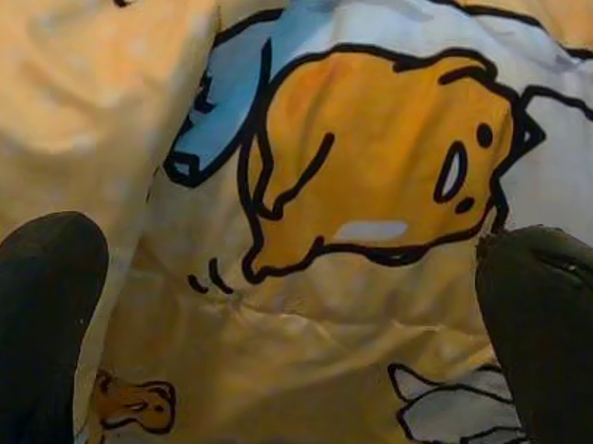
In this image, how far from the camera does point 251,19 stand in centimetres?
27.5

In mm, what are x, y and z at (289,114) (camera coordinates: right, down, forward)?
(-3, -54, 298)

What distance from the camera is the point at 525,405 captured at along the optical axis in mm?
89

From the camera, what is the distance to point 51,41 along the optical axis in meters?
0.255

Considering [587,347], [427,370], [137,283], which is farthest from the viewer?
[427,370]

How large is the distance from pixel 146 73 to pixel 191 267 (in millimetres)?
121

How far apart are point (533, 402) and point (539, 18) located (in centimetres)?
28.5

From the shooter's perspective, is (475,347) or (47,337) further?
(475,347)

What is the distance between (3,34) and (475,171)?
0.238 metres

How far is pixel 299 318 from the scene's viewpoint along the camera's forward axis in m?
0.352

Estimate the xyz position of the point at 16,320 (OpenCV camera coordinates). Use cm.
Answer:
(-3.2, 1.2, 6.6)

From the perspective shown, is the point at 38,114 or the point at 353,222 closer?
the point at 38,114

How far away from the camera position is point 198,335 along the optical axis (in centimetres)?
37.2

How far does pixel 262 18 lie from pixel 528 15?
0.474 ft

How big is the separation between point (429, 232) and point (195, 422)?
0.809 feet

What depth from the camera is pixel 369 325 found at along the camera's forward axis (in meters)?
0.356

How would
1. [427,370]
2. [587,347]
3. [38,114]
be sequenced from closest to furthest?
[587,347] → [38,114] → [427,370]

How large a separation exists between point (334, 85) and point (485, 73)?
7.9 cm

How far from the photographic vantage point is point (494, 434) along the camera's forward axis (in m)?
0.451

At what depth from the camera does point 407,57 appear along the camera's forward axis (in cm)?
30.4

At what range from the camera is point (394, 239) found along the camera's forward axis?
1.056ft

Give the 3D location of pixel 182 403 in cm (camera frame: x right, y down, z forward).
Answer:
(-8.5, 13.7, 44.1)
